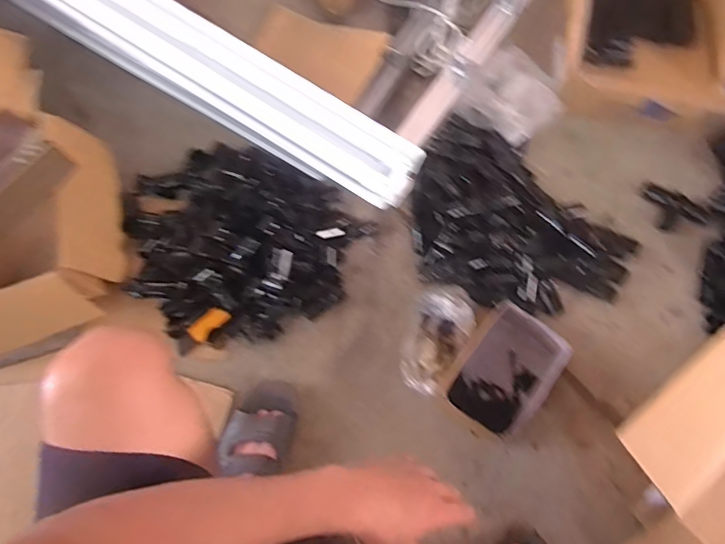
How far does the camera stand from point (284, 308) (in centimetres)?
91.7

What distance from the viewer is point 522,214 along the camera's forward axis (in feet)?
2.90

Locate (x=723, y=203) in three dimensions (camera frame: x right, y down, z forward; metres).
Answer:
(0.712, -0.135, 0.923)

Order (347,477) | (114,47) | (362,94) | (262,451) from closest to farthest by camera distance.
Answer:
(347,477) → (262,451) → (362,94) → (114,47)

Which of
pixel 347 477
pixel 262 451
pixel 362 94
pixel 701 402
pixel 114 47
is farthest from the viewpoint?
pixel 114 47

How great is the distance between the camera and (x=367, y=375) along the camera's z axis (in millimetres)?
902

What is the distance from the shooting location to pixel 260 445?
0.83 meters

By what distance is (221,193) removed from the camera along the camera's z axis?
3.215 ft

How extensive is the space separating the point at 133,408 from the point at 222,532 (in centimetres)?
13.9

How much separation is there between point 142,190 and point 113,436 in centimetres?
64.1

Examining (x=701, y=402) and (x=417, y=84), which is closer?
(x=701, y=402)

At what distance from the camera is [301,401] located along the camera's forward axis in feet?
2.92

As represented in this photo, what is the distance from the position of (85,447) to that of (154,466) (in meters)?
0.07

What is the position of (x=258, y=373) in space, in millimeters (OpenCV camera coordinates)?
(-181, 179, 898)

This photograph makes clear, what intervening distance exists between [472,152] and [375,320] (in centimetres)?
39.5

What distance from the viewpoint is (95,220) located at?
0.92 metres

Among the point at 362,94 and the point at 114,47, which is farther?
the point at 114,47

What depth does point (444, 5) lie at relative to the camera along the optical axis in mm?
1085

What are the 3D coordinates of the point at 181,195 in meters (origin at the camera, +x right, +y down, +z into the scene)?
(-0.352, -0.150, 1.007)

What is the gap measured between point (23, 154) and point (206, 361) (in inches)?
17.14

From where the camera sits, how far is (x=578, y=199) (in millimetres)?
939

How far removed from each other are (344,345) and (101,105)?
71.4 centimetres

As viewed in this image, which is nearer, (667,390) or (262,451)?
(667,390)
